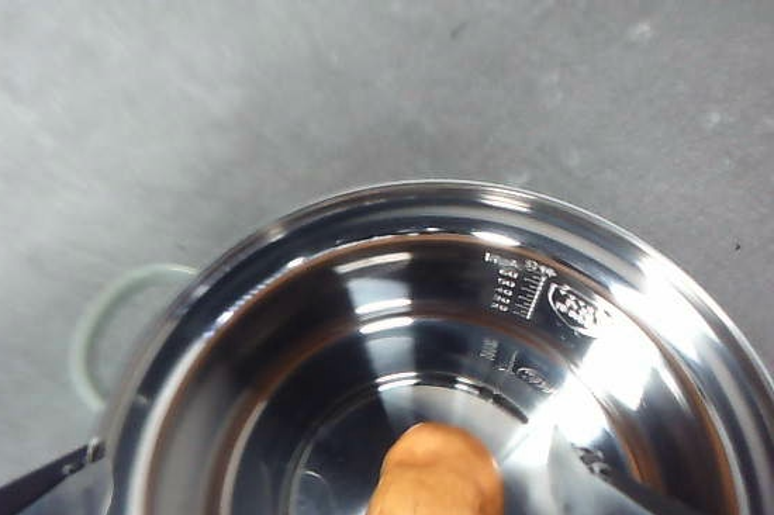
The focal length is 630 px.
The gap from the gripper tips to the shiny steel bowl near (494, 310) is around 16.9 centimetres.
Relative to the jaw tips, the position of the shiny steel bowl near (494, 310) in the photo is higher.
